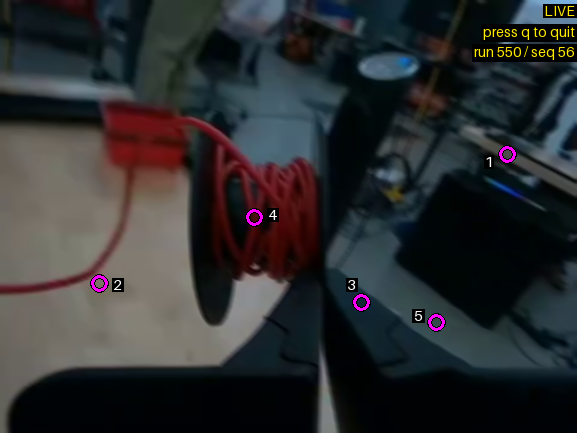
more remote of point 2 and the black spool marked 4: Point 2
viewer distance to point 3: 8 centimetres
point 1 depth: 193 centimetres
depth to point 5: 185 centimetres
